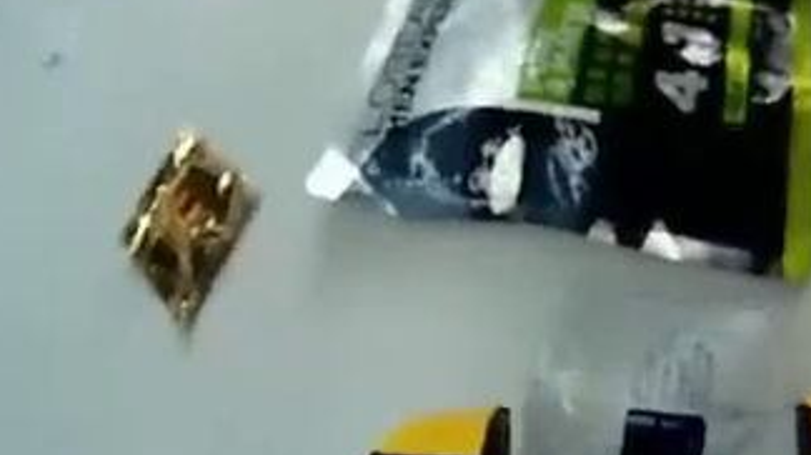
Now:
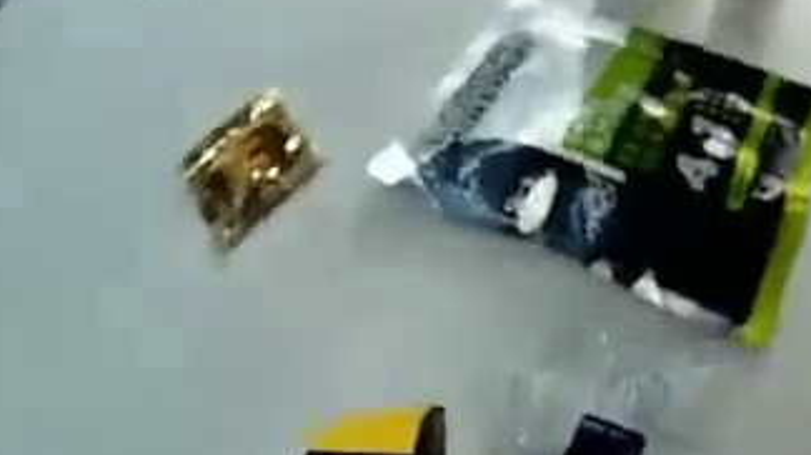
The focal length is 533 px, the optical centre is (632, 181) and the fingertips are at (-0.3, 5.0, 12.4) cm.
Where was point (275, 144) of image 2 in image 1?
[206, 189]
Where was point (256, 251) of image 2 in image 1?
[217, 314]
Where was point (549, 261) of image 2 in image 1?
[537, 238]
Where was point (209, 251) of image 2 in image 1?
[171, 331]
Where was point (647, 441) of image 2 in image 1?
[707, 422]
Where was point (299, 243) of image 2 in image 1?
[258, 293]
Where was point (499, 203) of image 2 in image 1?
[462, 185]
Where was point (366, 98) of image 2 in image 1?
[291, 111]
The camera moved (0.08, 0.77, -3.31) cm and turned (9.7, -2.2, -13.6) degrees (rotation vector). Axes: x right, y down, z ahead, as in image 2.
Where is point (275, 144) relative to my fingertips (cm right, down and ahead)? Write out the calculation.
Same point in image 1: (206, 189)
Lens distortion: too large to triangulate
Estimated depth ≈ 19.7 cm
Right of the camera ≈ -15.9 cm
Down from the camera ≈ -1.7 cm
From the fingertips = (right, down, depth) - fingertips = (-15.9, -1.7, 19.7) - (-0.3, 5.0, 12.4) = (-15.6, -6.7, 7.3) cm
Between the fingers? no
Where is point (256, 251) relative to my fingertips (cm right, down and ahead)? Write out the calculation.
Same point in image 1: (217, 314)
Lens distortion: too large to triangulate
Estimated depth ≈ 17.3 cm
Right of the camera ≈ -15.1 cm
Down from the camera ≈ 2.8 cm
From the fingertips = (right, down, depth) - fingertips = (-15.1, 2.8, 17.3) - (-0.3, 5.0, 12.4) = (-14.8, -2.2, 4.9) cm
Between the fingers? no
